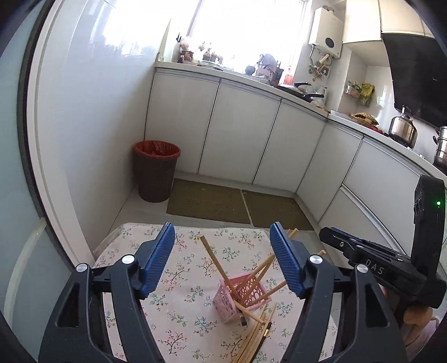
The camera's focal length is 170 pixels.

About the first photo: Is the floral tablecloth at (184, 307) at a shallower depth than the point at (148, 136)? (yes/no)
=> Yes
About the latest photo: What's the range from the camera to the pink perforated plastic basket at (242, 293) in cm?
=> 30.1
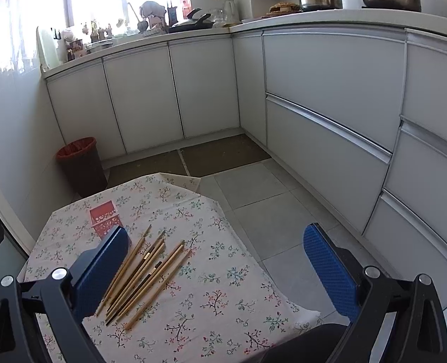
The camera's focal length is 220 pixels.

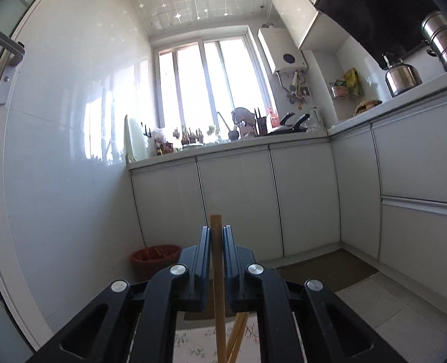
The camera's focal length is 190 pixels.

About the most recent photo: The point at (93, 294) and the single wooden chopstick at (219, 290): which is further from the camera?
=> point at (93, 294)
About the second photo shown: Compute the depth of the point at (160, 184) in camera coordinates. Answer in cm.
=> 70.1
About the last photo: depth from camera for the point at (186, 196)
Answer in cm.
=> 103.3
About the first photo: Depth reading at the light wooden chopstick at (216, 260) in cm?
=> 27.0
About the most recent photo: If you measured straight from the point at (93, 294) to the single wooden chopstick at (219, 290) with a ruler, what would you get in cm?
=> 69.6
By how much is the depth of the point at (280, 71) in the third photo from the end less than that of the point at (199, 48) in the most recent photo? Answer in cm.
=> 38.8
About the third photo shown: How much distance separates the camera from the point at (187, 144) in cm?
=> 162.1
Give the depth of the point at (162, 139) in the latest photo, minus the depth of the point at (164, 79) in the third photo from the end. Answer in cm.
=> 73.4
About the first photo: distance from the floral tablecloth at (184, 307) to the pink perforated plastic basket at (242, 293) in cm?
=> 13.1
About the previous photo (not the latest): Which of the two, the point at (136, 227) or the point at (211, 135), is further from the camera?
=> point at (211, 135)
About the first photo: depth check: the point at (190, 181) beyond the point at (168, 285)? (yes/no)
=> Yes
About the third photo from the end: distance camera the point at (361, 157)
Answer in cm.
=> 73.3
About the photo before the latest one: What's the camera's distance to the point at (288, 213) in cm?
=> 91.7
